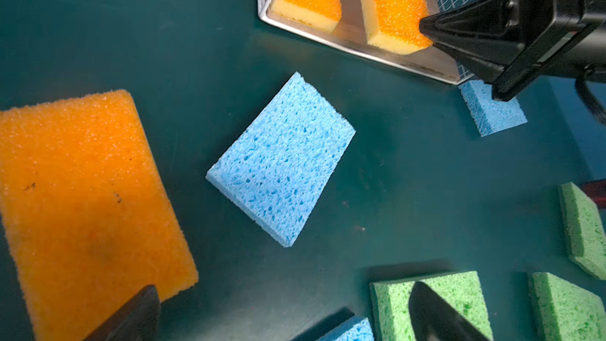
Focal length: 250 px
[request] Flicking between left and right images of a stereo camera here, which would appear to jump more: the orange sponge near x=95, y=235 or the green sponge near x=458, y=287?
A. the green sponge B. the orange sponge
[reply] B. the orange sponge
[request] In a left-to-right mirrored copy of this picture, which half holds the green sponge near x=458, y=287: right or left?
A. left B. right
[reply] A. left
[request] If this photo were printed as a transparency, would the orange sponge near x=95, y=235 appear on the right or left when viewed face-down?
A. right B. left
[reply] A. right
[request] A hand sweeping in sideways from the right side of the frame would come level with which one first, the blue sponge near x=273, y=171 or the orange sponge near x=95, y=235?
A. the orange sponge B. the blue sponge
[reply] B. the blue sponge
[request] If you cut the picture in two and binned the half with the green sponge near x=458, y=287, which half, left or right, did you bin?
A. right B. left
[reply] A. right
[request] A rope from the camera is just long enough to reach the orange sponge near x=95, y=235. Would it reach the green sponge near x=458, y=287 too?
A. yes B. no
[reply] B. no
